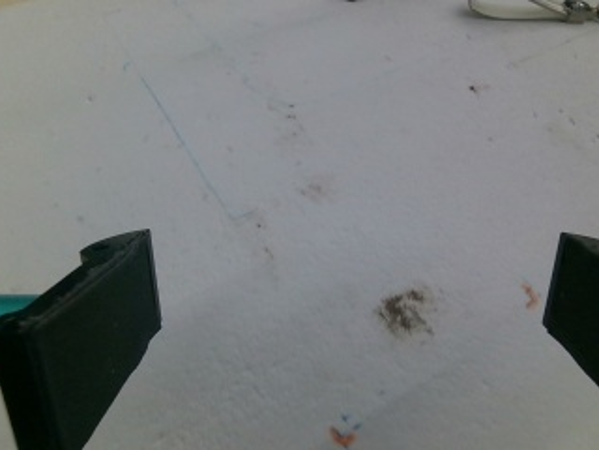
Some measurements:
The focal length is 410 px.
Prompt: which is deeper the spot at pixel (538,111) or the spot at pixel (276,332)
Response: spot at pixel (538,111)

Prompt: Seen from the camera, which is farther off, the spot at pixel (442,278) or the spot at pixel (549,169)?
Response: spot at pixel (549,169)

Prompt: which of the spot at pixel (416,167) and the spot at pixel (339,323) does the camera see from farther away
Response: spot at pixel (416,167)

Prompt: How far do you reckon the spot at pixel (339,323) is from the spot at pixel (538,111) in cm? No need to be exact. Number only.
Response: 18

